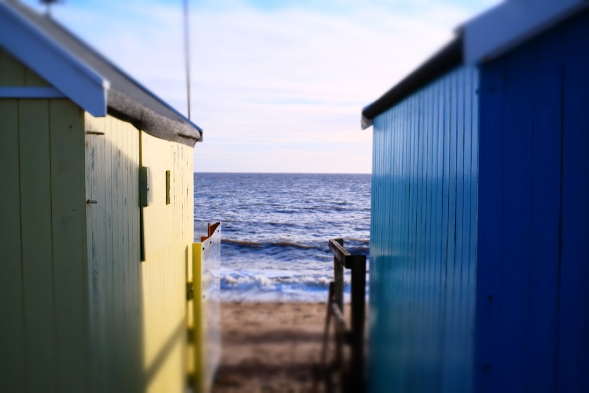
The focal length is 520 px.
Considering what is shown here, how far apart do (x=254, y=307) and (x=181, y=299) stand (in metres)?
6.12

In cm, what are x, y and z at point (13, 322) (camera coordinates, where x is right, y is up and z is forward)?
(-185, -83, 345)

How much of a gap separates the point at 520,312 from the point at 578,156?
2.87 ft

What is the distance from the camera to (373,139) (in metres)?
6.16

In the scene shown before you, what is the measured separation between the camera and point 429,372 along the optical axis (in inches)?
139

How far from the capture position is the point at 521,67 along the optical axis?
2.73m

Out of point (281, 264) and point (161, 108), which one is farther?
point (281, 264)

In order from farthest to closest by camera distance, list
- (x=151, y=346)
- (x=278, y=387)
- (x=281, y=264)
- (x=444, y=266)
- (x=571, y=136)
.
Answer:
(x=281, y=264)
(x=278, y=387)
(x=151, y=346)
(x=444, y=266)
(x=571, y=136)

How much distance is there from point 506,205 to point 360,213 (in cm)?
3822

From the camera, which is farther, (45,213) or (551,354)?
(45,213)

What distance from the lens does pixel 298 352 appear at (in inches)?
337

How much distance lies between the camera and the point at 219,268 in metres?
8.05

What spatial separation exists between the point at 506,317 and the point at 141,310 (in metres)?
3.15

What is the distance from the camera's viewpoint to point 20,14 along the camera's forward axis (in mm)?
3312

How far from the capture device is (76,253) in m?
3.37

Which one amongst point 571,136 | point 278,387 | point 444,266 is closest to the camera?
point 571,136

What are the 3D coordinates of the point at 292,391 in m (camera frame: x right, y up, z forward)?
(-0.03, -2.54, 6.81)

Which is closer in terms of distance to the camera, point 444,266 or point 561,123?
point 561,123

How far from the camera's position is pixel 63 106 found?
3.30m

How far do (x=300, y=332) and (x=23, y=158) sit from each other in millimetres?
7299

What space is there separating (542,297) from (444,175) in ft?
3.11

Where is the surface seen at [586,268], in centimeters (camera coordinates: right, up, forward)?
(155, -38, 276)

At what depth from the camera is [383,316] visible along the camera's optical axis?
5.33m
